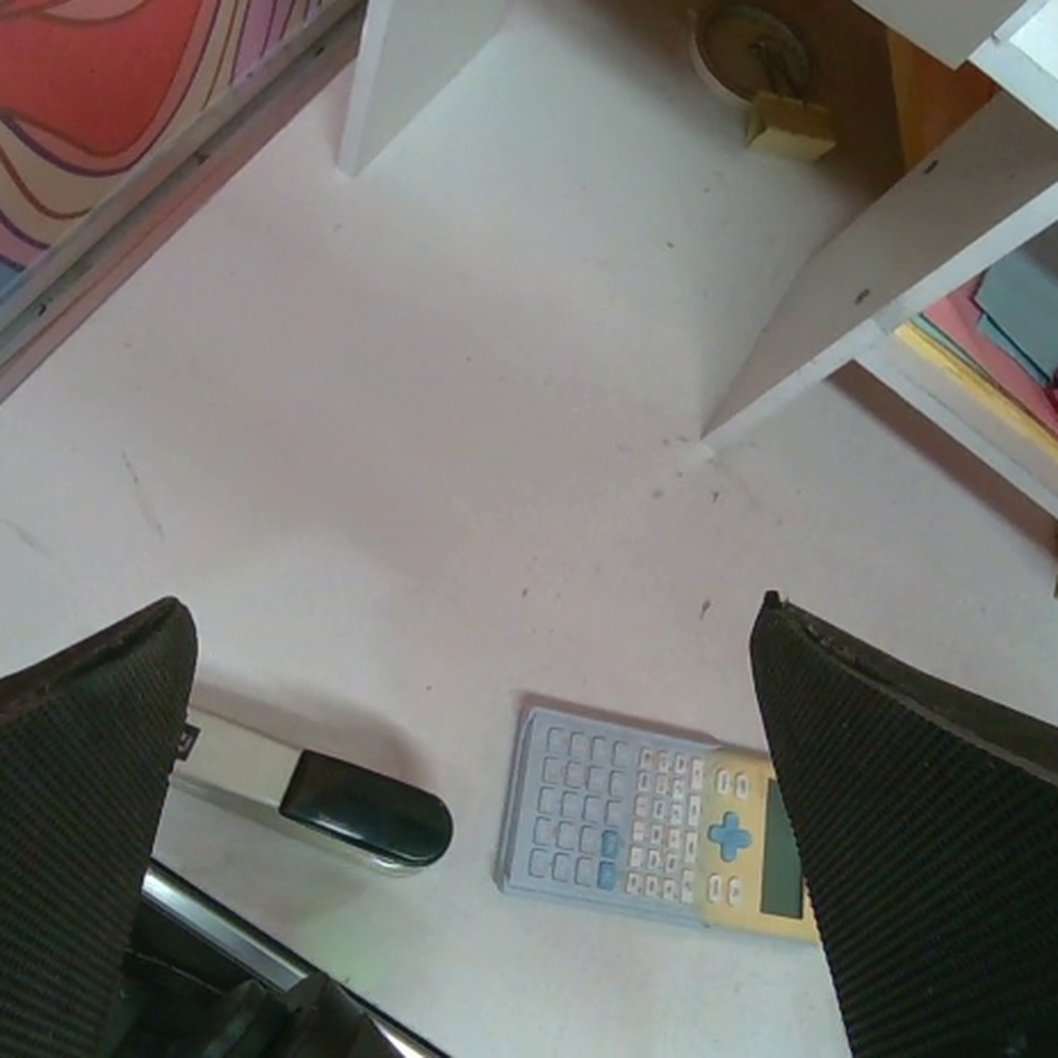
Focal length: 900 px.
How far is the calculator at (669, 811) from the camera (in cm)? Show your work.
Physical size ≈ 7.9 cm
Edge pixels: (651, 917), (682, 738)
Apparent size = √((682 − 651)² + (917 − 738)²) = 182 px
Distance = focal length × physical size ÷ apparent size = 900 × 7.9 ÷ 182 = 39.1 cm
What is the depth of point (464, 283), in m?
0.479
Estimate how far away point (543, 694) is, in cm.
42.2
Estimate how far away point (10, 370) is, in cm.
41.1
